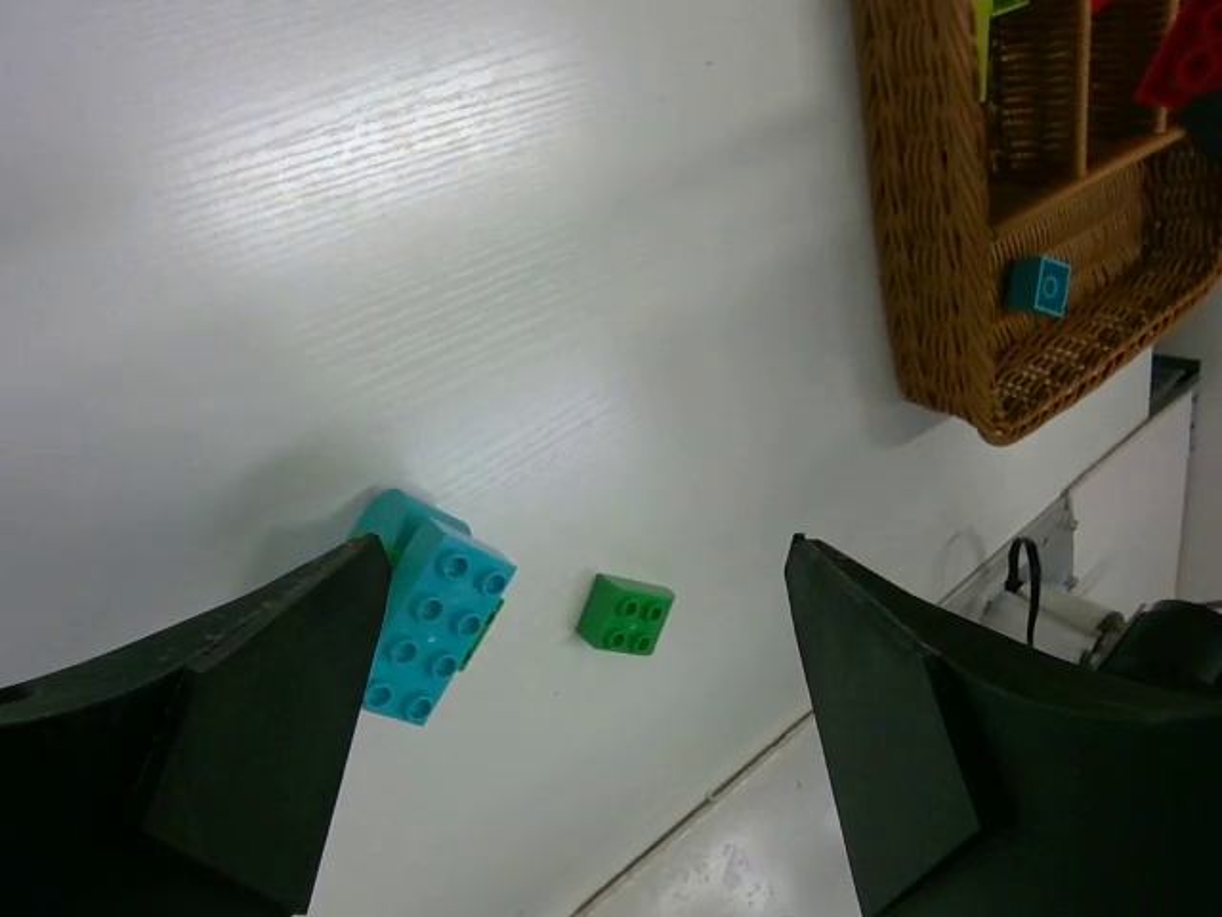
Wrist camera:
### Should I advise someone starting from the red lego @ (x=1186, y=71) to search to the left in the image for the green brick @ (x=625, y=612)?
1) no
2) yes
2

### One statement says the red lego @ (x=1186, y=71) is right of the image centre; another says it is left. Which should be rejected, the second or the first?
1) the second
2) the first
1

